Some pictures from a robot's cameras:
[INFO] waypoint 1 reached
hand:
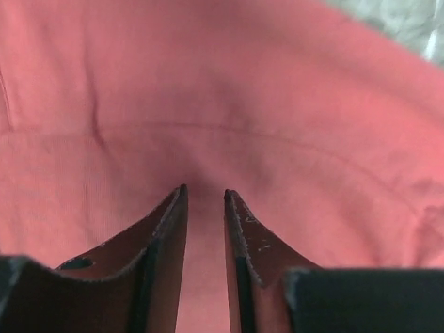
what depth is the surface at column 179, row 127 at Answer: 5.9in.
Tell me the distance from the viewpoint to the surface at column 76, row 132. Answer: 5.4in.
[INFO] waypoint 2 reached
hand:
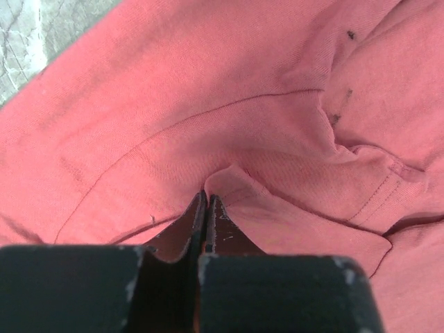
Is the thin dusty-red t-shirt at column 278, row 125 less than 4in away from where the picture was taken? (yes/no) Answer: No.
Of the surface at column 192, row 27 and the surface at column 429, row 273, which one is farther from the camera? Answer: The surface at column 429, row 273.
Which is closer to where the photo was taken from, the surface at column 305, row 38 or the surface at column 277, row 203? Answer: The surface at column 305, row 38.
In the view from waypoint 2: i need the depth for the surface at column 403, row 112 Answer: 5.3in.
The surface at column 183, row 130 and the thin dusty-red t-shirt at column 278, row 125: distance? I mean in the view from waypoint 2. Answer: 1.9in.
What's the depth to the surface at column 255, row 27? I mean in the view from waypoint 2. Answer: 4.8in.
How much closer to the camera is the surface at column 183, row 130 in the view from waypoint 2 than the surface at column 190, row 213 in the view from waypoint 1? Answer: 1.0in.
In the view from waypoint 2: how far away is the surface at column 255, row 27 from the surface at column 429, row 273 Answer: 7.1in.
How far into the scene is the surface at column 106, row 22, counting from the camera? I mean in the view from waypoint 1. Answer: 5.0in.
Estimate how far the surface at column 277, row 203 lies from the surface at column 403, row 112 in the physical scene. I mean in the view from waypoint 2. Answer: 3.1in.
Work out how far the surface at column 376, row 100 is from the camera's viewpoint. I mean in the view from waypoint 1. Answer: 6.7in.
